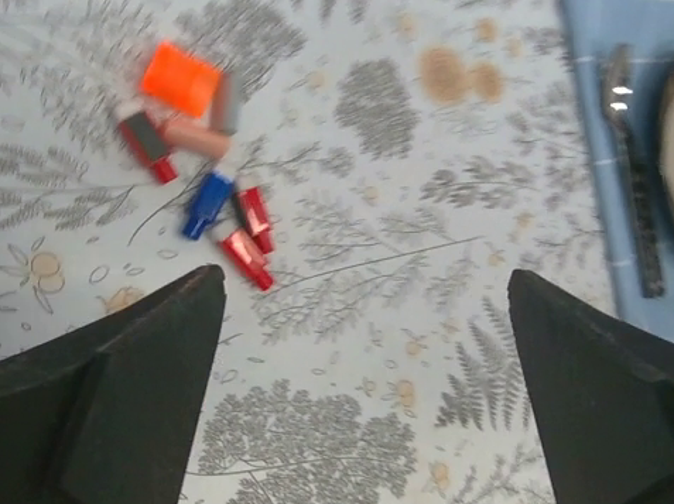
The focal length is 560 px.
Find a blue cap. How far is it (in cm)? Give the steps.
Location: (216, 187)
Opposite edges: (190, 237), (222, 176)
Size in pixels = √((222 - 190)² + (237 - 176)²) = 69 px
Actual size ≈ 3.3 cm
Depth = focal length · actual size / size in pixels = 560 · 3.3 / 69 = 26.8 cm
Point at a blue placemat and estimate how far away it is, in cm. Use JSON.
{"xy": [659, 26], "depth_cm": 49.9}
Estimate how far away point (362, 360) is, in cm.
31.4
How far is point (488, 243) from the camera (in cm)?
37.5
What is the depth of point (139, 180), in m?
0.26
